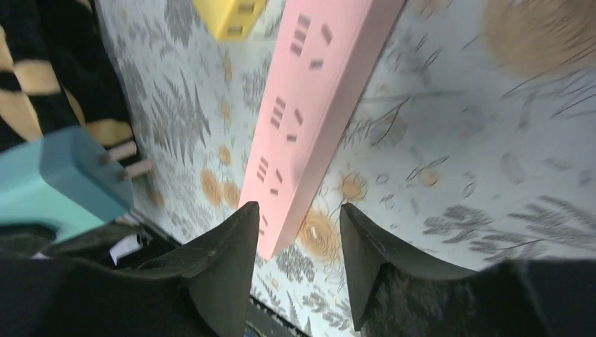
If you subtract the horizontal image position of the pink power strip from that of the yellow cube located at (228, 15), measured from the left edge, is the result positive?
no

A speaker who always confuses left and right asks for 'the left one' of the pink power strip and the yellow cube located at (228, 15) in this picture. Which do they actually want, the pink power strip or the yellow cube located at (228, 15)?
the pink power strip

